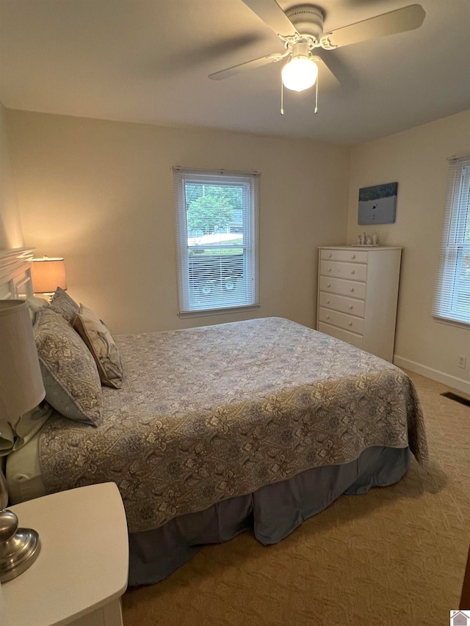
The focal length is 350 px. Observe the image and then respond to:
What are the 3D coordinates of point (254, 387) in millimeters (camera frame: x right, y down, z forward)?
(100, 385, 1776)

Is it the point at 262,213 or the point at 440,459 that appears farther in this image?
the point at 262,213

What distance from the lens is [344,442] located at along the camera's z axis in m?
1.79

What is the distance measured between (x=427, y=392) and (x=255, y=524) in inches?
91.6

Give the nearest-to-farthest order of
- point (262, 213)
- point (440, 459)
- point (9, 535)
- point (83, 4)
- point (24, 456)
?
point (9, 535)
point (24, 456)
point (83, 4)
point (440, 459)
point (262, 213)

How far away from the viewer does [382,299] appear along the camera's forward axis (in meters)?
3.69

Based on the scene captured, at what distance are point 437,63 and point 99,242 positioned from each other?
2.92 meters

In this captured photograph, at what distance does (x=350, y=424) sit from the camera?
71.3 inches

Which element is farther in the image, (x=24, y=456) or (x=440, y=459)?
(x=440, y=459)

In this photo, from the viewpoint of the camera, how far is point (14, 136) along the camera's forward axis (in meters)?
2.88

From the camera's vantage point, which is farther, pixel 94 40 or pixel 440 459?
pixel 440 459

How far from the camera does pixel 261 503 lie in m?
1.67

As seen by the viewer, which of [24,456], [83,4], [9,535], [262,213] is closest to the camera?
[9,535]

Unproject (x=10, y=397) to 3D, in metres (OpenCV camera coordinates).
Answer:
(-0.55, 0.21, 0.84)

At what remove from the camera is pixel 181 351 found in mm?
2436

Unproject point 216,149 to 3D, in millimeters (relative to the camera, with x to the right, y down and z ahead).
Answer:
(-194, -1701, 3592)

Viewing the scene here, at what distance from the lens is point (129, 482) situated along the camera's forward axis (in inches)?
54.2

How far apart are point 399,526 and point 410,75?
108 inches

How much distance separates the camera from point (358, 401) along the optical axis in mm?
1838

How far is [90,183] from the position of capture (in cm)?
318

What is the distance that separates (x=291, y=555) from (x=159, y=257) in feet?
9.13

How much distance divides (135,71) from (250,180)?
70.1 inches

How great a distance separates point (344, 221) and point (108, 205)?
2.84 m
